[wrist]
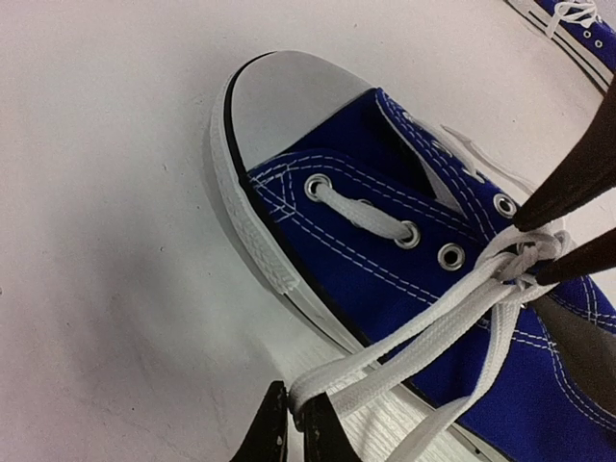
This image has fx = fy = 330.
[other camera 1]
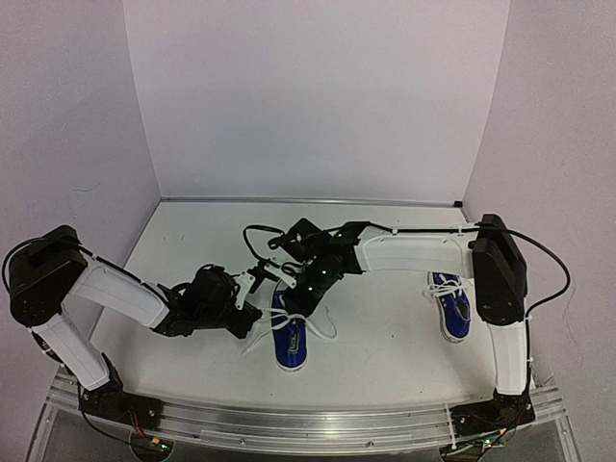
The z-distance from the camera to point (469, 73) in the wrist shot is 21 cm.
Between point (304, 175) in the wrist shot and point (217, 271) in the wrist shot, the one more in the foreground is point (304, 175) in the wrist shot.
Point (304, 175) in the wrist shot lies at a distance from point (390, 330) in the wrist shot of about 6 cm.
